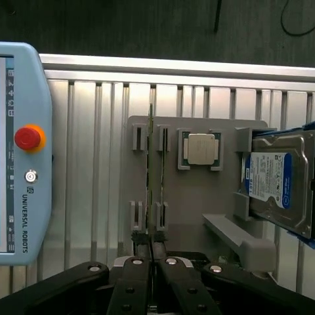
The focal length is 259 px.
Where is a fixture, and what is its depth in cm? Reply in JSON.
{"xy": [191, 203], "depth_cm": 37.9}
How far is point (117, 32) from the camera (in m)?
1.218
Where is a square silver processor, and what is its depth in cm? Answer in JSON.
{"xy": [202, 149], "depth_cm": 36.3}
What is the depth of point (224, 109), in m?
0.385
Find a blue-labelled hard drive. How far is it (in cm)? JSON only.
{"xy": [277, 188], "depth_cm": 28.5}
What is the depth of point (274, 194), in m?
0.289
